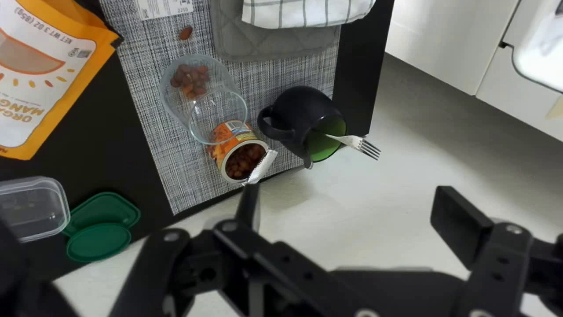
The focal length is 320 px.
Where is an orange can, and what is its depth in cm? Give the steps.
Location: (237, 154)
Opposite edges: (215, 129), (253, 169)
Size in pixels = sqrt((253 - 215)**2 + (169 - 129)**2) = 55 px
Physical size ~ 9.0 cm
Distance = focal length * physical size / size in pixels = 320 * 9.0 / 55 = 52.4 cm
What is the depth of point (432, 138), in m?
0.740
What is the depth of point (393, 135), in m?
0.745
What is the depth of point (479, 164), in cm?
68.8
